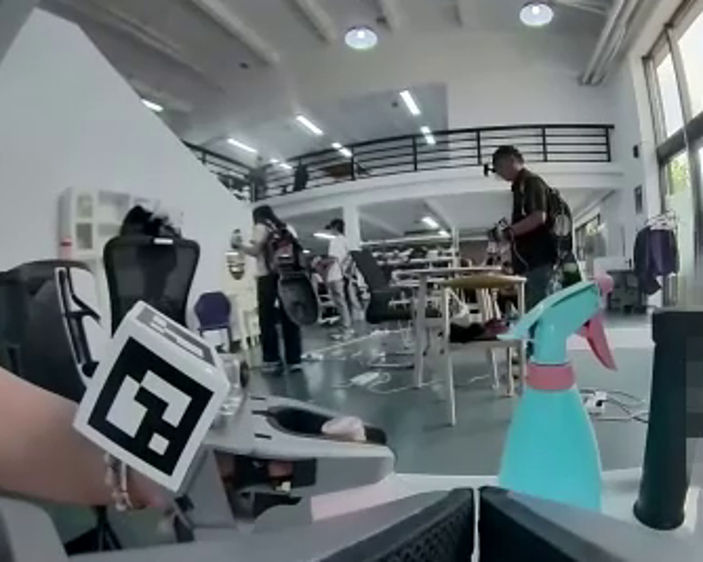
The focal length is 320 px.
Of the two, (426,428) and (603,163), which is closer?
(426,428)

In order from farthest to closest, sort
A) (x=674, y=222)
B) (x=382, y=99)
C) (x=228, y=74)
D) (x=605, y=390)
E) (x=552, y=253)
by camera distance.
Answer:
(x=228, y=74) > (x=382, y=99) > (x=674, y=222) > (x=552, y=253) > (x=605, y=390)

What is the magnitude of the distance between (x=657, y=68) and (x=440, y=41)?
165.19 inches

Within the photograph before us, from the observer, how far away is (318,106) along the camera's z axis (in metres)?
7.14

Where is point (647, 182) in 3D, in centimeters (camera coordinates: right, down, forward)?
(450.5, -186.0, 358.6)

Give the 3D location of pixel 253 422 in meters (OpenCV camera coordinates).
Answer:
(-0.072, 0.093, 0.216)

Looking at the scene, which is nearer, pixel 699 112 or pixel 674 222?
pixel 699 112

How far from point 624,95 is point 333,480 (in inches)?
274.83

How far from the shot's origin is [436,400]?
179.9cm

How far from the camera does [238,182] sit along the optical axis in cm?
812.8

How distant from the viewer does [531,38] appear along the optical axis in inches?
200.42

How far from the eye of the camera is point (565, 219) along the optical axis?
180.6cm

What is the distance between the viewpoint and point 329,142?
7.51 m

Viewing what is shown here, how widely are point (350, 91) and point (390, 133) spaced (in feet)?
4.04

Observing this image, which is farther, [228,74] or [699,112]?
[228,74]

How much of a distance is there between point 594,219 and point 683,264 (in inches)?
110.04

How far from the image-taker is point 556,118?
5.10m

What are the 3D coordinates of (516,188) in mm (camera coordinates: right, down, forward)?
(1083, -682, 1975)

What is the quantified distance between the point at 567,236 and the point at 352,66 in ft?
21.66

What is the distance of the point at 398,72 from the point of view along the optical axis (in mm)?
6235

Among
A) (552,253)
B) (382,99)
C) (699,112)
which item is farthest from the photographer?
(382,99)

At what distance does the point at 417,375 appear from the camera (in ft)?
6.84

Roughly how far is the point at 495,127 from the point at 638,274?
3.92m
